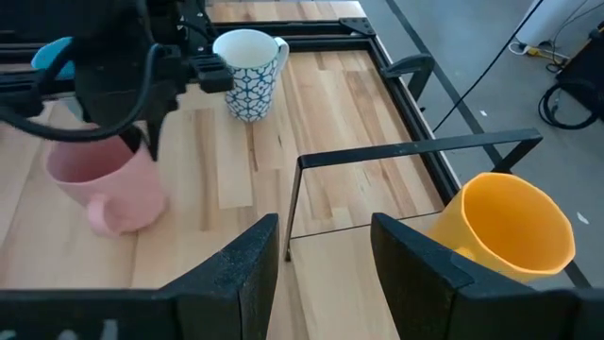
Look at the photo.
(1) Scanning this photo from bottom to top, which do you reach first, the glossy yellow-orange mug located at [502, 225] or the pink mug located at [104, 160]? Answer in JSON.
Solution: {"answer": "the glossy yellow-orange mug"}
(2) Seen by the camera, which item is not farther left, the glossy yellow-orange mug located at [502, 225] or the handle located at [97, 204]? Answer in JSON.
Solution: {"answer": "the glossy yellow-orange mug"}
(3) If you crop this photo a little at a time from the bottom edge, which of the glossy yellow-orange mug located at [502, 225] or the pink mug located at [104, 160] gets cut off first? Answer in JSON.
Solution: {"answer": "the glossy yellow-orange mug"}
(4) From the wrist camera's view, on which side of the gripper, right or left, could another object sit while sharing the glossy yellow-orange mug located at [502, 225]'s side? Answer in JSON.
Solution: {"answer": "right"}
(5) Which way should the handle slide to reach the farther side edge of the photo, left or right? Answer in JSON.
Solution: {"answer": "right"}
